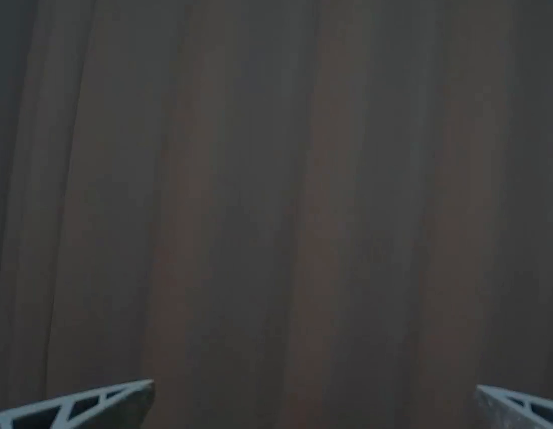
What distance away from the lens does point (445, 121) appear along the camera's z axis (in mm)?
754

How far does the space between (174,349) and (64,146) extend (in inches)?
18.29

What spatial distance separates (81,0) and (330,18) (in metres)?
0.536

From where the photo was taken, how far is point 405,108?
0.779m

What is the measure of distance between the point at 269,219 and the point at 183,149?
0.204m

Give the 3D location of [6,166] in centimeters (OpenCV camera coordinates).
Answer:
(-56.7, -10.5, 102.5)

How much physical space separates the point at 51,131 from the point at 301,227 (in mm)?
559

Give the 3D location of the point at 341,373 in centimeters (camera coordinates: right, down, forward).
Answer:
(10.3, 25.7, 77.4)

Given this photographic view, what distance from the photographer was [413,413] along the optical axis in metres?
0.733

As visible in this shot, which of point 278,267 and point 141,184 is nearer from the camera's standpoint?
point 278,267

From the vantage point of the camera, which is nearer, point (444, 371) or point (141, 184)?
point (444, 371)

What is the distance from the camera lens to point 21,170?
100.9 cm

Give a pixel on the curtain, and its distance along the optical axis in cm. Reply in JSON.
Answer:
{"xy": [317, 385], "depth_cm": 78.5}

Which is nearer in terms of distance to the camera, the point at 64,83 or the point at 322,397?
the point at 322,397

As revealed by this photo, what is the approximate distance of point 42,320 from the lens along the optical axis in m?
0.970

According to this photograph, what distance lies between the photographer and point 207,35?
897 mm

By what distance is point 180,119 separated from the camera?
2.953 feet

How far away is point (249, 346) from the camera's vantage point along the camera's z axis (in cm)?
82.9
